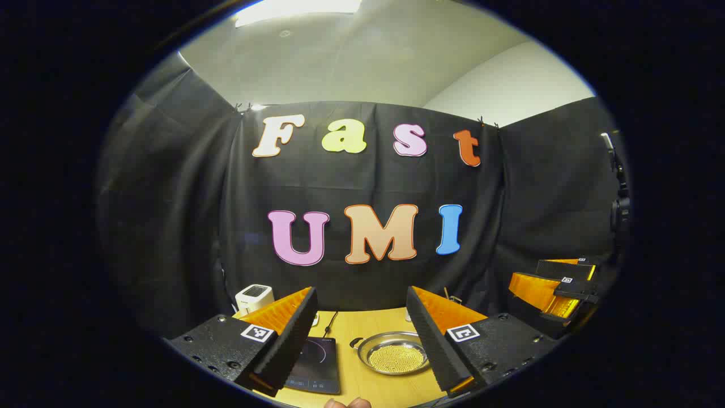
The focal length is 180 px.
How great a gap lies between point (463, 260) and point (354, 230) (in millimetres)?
602

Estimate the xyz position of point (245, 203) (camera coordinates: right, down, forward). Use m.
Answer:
(-0.607, -0.025, 0.794)

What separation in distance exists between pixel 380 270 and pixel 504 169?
965 mm

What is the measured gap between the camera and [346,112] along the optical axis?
0.85m

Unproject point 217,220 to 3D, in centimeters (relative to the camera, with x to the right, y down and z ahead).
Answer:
(-78.9, 7.4, 74.3)

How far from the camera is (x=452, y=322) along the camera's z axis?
7.8cm

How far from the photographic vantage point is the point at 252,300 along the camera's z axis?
1.811ft

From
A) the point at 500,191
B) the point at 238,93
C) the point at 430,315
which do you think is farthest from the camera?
the point at 238,93

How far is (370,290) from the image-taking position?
0.80 meters

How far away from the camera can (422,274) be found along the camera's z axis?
2.681 feet

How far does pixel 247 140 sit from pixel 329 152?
1.699 feet

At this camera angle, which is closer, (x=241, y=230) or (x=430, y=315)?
(x=430, y=315)

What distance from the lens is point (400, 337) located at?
0.45 meters

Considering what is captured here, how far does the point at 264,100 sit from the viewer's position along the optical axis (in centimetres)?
175.1

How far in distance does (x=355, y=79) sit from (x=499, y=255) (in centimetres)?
231.6

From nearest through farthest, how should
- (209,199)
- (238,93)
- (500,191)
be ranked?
(209,199) → (500,191) → (238,93)

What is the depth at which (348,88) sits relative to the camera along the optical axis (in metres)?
1.73

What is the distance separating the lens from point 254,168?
0.81 meters

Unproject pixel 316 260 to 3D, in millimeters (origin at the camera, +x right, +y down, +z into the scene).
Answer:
(-216, 281, 795)

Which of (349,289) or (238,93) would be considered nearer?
(349,289)

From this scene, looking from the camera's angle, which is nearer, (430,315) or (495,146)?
(430,315)

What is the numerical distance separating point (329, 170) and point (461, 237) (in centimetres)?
77.1

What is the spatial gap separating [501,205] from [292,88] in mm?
2486
